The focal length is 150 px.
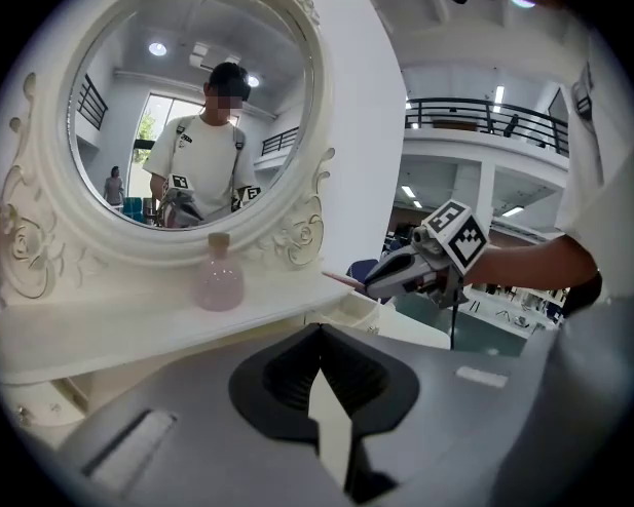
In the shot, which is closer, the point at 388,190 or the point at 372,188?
the point at 372,188

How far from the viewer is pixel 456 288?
0.602 feet

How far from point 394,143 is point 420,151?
2176mm

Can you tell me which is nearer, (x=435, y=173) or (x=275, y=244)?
(x=275, y=244)

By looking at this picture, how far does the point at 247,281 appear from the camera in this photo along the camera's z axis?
0.293 metres

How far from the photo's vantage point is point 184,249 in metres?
0.190

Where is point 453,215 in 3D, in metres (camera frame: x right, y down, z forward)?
(0.184, -0.052, 0.166)

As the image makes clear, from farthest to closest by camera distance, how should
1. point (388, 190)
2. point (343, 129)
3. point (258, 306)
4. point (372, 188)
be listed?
point (388, 190) → point (372, 188) → point (343, 129) → point (258, 306)

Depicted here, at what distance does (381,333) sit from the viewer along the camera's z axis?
346 millimetres

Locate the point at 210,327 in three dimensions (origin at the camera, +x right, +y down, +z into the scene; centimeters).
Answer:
(-13.5, 9.5, 16.4)

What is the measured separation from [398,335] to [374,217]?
0.587 m

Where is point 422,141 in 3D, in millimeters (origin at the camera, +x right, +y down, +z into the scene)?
(1802, -1919, 1992)

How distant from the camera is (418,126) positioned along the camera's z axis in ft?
6.891

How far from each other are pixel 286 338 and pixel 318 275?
0.313 metres

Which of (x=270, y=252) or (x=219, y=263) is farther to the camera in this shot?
(x=270, y=252)

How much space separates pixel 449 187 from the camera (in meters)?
2.983

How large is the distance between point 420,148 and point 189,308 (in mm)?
3286

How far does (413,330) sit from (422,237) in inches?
12.14

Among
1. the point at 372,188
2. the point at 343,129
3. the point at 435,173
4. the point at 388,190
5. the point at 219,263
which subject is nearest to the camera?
the point at 219,263

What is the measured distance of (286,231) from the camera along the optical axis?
0.335 metres

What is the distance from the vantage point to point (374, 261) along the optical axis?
869 mm

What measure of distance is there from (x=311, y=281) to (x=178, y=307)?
0.262 m

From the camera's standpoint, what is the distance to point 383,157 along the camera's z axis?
66.1 cm
